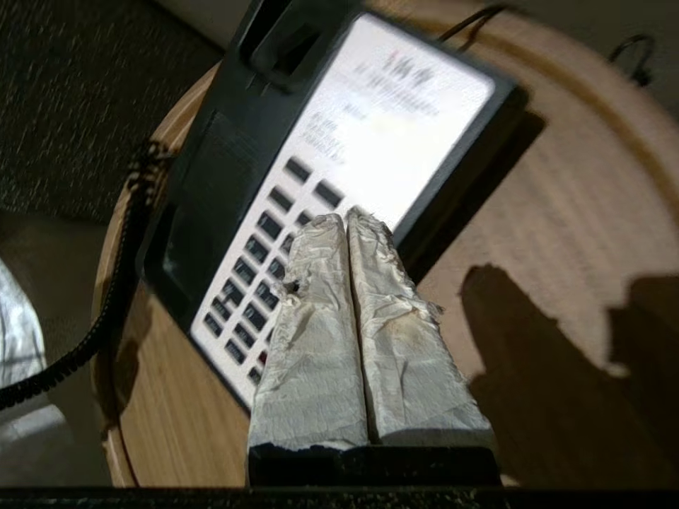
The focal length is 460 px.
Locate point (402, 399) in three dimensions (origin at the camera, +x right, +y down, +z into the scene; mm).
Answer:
(10, 24, 76)

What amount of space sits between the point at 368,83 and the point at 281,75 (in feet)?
0.165

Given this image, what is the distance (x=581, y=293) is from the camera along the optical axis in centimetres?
21.1

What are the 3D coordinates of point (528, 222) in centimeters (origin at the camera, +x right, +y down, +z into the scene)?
(8.9, -1.5, 22.3)

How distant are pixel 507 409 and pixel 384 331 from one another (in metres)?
0.163

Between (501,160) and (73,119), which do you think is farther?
(73,119)

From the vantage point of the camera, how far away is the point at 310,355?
8.0cm

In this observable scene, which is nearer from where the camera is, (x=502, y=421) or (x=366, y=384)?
(x=366, y=384)

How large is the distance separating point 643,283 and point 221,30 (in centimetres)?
52.4

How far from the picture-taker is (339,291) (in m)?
0.093

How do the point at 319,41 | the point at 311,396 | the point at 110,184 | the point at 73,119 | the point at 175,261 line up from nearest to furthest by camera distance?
the point at 311,396 → the point at 319,41 → the point at 175,261 → the point at 73,119 → the point at 110,184

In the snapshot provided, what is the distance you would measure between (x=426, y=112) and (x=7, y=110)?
41.3cm

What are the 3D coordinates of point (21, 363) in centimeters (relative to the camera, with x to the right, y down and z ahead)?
(-35.2, 12.0, 47.4)

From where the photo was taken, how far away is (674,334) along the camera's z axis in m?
0.194

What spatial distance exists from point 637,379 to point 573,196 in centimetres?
8.3

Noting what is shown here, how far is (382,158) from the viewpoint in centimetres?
20.5

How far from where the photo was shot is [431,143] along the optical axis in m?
0.194

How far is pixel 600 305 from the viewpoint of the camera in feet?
0.681

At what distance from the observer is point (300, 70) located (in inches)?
8.88

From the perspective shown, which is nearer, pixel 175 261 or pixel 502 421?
pixel 502 421

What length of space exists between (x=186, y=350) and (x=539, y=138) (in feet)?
0.843

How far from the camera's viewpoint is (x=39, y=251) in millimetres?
500

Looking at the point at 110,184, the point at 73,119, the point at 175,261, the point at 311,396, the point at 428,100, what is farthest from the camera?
the point at 110,184
